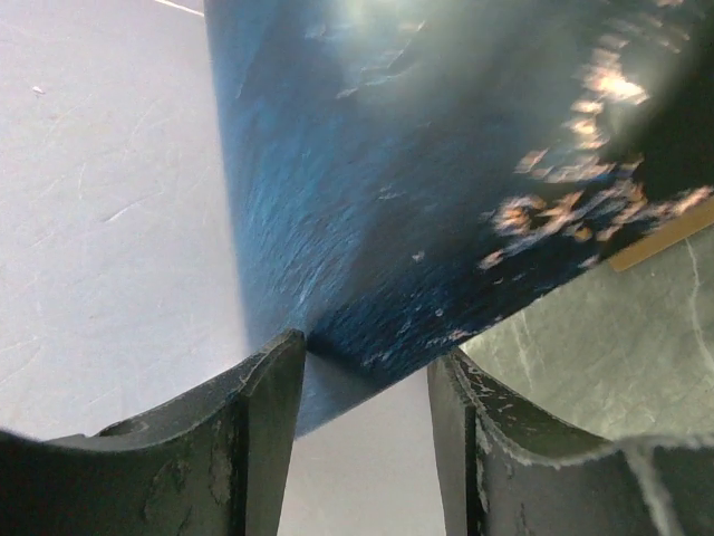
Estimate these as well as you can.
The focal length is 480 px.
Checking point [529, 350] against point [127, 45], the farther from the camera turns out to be point [127, 45].
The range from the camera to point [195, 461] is 5.7 cm.
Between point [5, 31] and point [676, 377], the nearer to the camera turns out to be point [676, 377].
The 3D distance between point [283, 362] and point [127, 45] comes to 47.0 cm.
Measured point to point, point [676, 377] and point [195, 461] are 24.1 cm apart.
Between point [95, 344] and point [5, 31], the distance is 29.7 cm.
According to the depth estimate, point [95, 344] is 26.5 cm from the camera.
